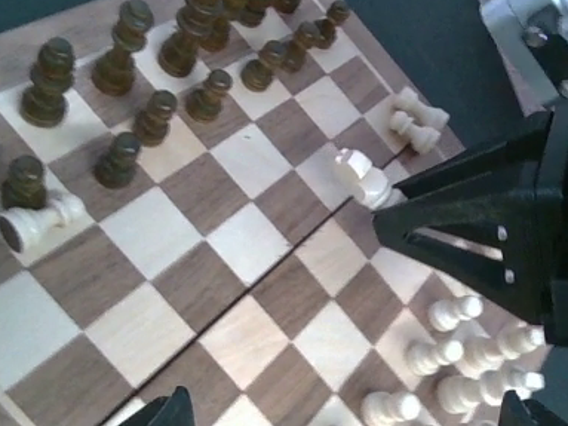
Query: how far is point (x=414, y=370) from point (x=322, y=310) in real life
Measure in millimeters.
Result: Estimated: 55 millimeters.
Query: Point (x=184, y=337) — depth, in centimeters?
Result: 23.1 centimeters, roughly.
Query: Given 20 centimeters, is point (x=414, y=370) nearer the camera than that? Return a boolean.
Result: False
